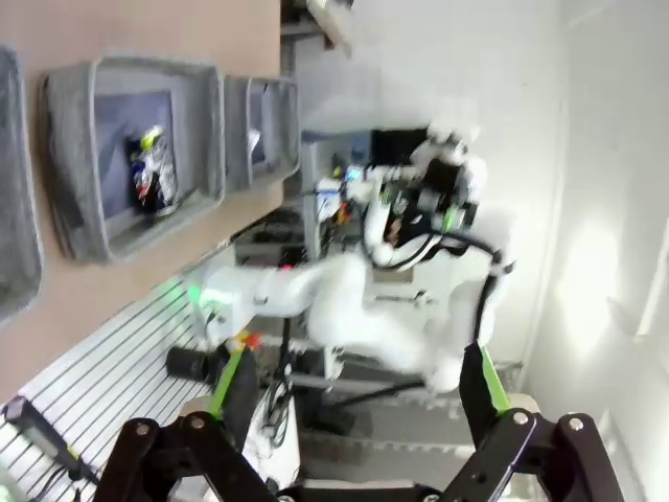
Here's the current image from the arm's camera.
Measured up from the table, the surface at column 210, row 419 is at 33 centimetres.
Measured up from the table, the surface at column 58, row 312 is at 0 centimetres.
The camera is 38 centimetres above the table.
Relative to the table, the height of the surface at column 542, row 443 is 42 centimetres.
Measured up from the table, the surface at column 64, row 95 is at 5 centimetres.
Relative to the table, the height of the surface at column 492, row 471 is 40 centimetres.
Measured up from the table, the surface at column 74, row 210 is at 4 centimetres.
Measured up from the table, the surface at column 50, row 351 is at 0 centimetres.
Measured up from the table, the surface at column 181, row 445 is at 32 centimetres.
